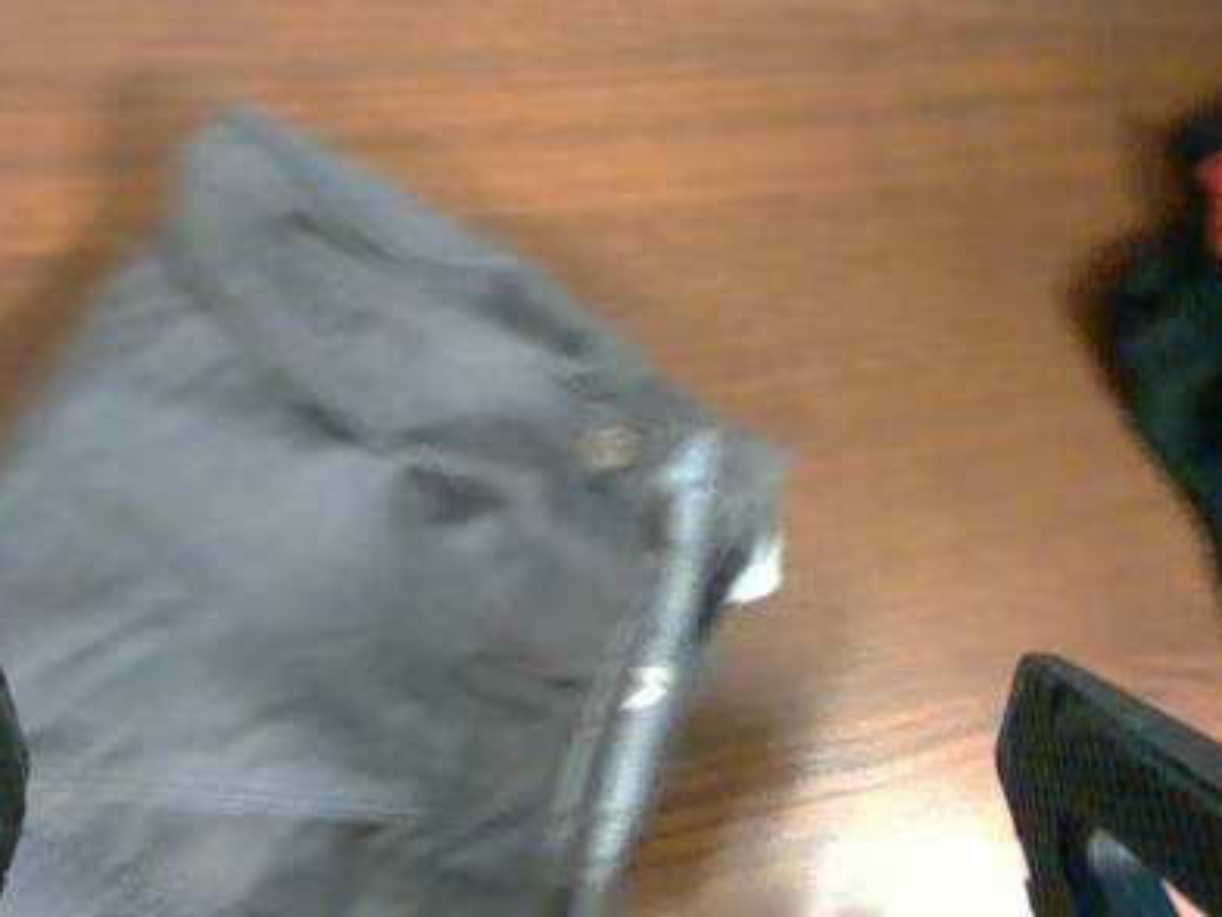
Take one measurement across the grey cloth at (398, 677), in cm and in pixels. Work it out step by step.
Physical span: about 25.5 cm
Edges: (19, 426), (632, 833)
Apparent span = sqrt((632 - 19)^2 + (833 - 426)^2) = 736 px
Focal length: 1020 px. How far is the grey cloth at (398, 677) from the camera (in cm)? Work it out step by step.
Depth = focal length * physical span / apparent span = 1020 * 25.5 / 736 = 35.3 cm
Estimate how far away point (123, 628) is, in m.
0.330
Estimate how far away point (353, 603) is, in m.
0.355
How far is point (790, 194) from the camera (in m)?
0.506
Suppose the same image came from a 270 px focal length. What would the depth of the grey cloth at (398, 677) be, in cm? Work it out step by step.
Depth = focal length * physical span / apparent span = 270 * 25.5 / 736 = 9.4 cm
